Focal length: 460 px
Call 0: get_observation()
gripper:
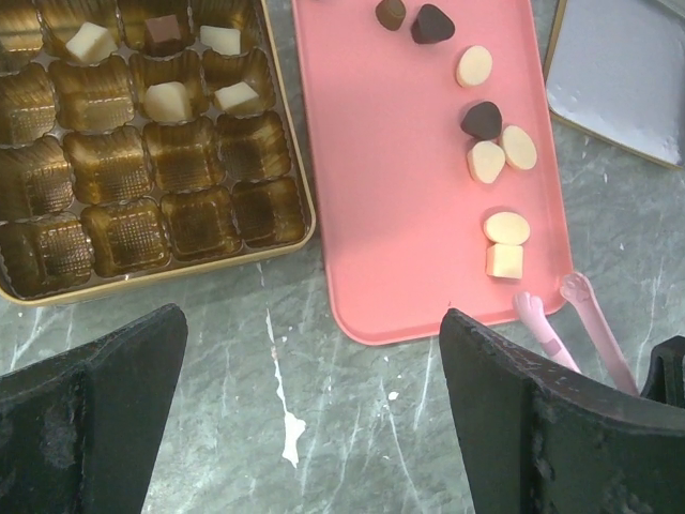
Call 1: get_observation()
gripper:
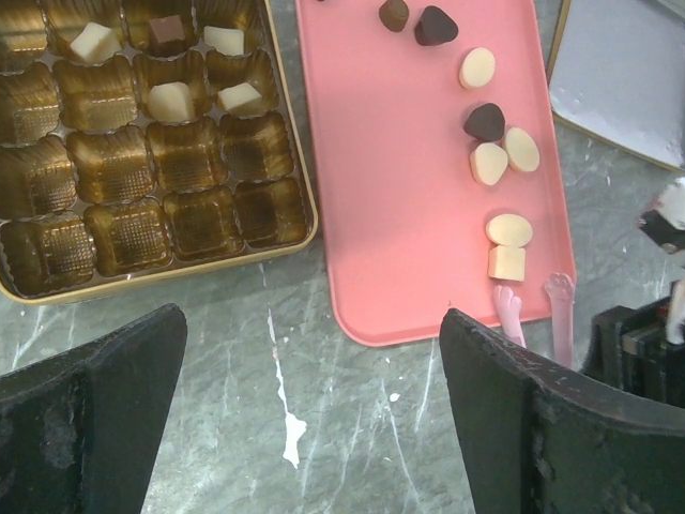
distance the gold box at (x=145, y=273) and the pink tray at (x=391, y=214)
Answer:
19.1 cm
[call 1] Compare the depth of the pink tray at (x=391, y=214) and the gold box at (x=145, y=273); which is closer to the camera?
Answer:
the gold box
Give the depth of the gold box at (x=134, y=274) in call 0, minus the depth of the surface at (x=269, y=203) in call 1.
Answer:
-6.9 cm
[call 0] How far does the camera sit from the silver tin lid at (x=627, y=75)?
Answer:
46.3 cm
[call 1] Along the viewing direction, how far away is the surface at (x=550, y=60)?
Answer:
42.8 cm
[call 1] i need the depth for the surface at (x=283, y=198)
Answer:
31.7 cm
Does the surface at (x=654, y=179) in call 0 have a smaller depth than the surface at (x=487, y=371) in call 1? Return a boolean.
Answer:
false
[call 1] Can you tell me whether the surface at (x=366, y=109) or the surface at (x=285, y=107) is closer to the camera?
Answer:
the surface at (x=285, y=107)
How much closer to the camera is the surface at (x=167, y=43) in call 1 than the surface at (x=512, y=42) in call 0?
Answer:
12.8 cm
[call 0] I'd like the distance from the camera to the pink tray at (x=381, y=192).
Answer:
36.8 cm
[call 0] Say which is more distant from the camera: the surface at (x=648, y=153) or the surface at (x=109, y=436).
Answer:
the surface at (x=648, y=153)
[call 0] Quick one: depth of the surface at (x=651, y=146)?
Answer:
46.2 cm
